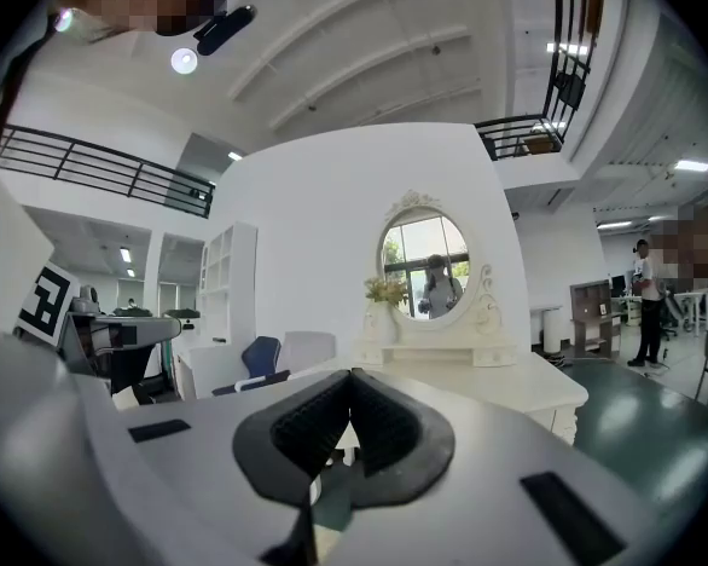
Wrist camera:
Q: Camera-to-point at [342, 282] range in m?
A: Approximately 1.09 m.
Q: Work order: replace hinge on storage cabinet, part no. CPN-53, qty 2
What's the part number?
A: CPN-53
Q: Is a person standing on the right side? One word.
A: Yes
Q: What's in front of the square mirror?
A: The mirror is oval; a vase of flowers.
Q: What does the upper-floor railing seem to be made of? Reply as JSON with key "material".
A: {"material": "metal"}
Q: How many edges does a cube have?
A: 12 edges
